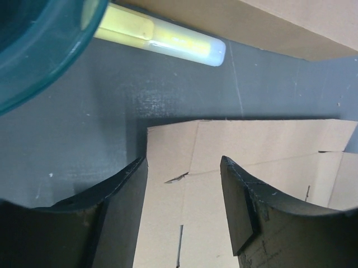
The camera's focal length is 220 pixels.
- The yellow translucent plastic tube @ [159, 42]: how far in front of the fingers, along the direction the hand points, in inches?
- About 3.0 in
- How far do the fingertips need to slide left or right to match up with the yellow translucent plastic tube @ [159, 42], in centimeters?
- Left by 1.8 cm
